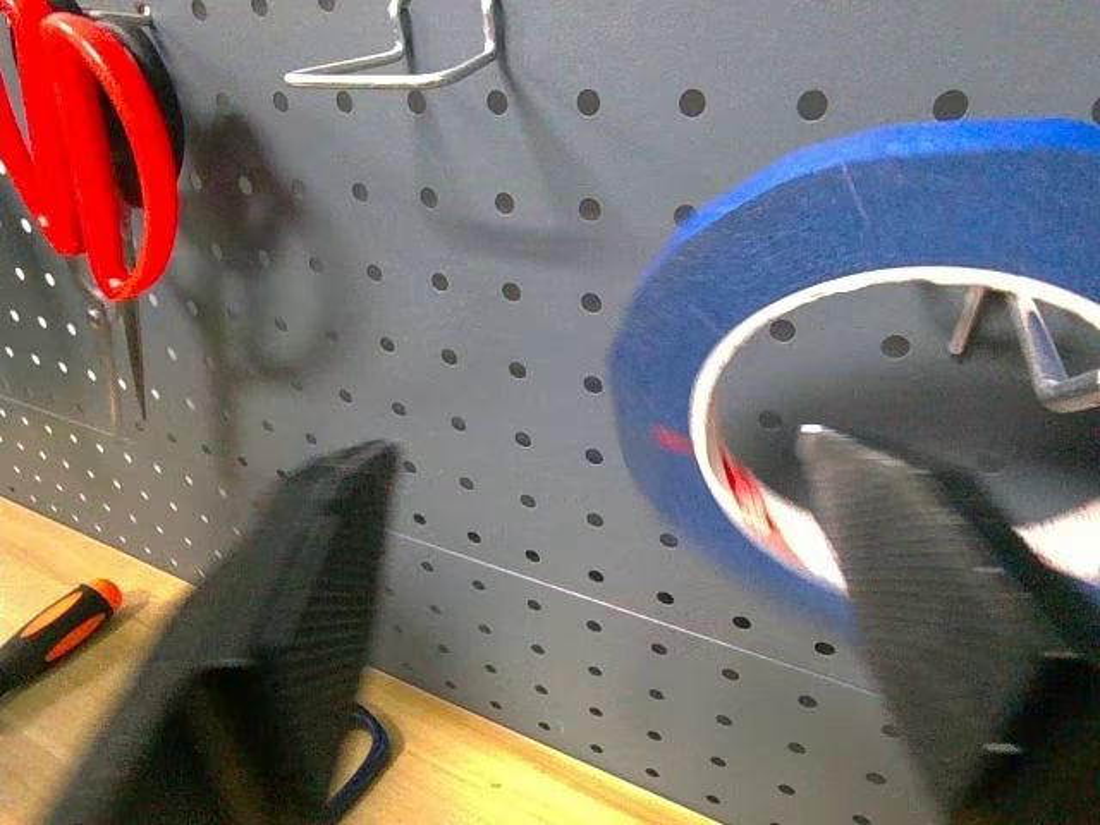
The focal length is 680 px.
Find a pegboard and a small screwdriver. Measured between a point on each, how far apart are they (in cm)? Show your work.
Pegboard: at (406, 267), depth ≈ 21.1 cm
Small screwdriver: at (78, 614), depth ≈ 35.0 cm
Gap in the image plane ≈ 25.0 cm
Depth gap = 35.0 - 21.1 = 13.9 cm
Straight-line distance = √(gap in the image plane² + depth gap²) = √(25.0² + 13.9²) = 28.6 cm
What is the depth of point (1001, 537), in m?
0.072
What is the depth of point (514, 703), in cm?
29.2
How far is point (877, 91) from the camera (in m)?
0.132
